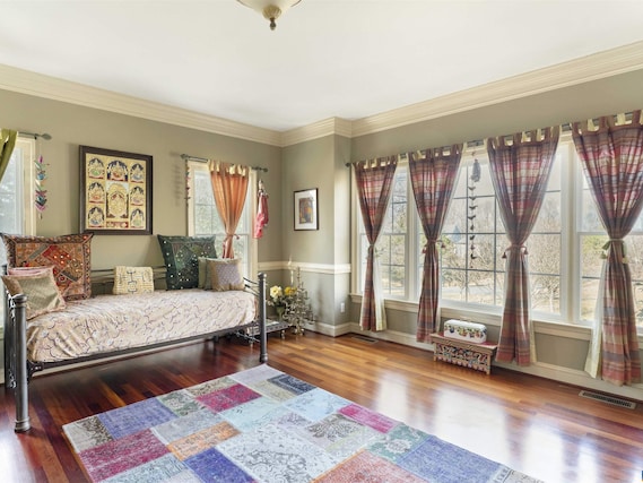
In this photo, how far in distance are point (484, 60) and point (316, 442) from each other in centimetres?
317

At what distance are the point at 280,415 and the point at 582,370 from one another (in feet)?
8.35

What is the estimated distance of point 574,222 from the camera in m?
3.25

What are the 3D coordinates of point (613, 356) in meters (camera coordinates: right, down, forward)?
(2.23, 0.88, 2.91)

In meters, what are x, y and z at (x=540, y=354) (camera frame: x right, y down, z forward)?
(1.97, 1.02, 3.40)

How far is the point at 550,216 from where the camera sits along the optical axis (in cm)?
338

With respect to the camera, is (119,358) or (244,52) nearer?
(244,52)

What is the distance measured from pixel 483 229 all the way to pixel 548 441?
2004mm

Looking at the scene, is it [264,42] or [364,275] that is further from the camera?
[364,275]

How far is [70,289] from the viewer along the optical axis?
320cm

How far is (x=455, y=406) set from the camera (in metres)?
2.79

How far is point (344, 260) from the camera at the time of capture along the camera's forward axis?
4.76 meters

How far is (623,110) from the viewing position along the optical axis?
2975 mm

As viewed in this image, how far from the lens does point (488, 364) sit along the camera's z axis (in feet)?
11.4

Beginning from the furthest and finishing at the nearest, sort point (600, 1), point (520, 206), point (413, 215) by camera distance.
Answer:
point (413, 215)
point (520, 206)
point (600, 1)

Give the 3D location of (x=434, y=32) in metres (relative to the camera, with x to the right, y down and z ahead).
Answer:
(0.79, -1.48, 2.63)

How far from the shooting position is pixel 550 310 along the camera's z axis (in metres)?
3.40

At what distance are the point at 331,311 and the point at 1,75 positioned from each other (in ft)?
13.3

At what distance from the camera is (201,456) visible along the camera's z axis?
2126 millimetres

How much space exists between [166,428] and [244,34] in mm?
2790

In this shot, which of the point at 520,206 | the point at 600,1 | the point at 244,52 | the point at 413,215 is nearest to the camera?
the point at 600,1

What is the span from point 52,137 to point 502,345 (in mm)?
4597

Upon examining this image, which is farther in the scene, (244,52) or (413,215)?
(413,215)
